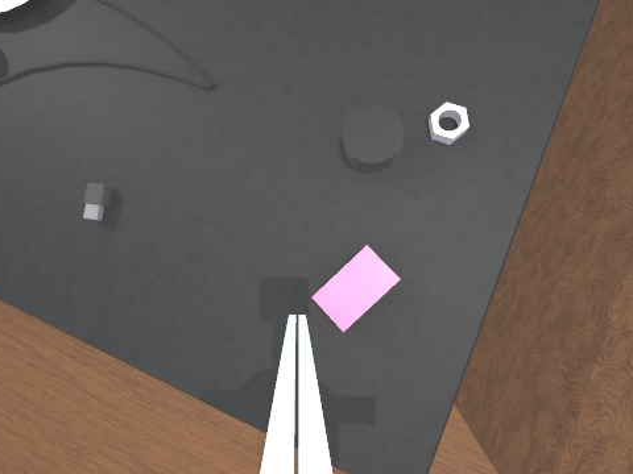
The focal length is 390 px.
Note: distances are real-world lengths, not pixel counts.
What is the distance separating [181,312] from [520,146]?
0.995 ft

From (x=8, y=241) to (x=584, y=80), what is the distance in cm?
82.0

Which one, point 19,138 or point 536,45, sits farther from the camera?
point 19,138

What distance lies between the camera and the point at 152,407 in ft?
3.984

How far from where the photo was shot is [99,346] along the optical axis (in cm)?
33.6

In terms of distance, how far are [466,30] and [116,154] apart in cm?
32.1

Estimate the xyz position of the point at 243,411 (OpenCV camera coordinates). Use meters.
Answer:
(-0.060, 0.142, 0.312)

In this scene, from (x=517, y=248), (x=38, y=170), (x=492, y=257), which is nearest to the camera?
(x=492, y=257)

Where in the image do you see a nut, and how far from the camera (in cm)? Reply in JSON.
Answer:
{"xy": [452, 113], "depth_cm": 30.5}

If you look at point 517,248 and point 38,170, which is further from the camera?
point 517,248

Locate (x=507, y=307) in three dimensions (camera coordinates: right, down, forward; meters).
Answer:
(0.290, 0.108, 0.609)

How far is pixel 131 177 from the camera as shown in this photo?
13.71 inches

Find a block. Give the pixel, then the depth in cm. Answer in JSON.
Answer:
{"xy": [355, 289], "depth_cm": 27.5}

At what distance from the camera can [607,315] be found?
360 mm

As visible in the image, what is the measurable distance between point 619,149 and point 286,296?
0.413 m

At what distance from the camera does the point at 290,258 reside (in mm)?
319

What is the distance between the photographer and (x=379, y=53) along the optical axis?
326 millimetres

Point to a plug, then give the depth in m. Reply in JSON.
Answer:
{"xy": [96, 200], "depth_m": 0.336}

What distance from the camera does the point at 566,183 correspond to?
0.562 metres

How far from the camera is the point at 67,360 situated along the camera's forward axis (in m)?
1.273
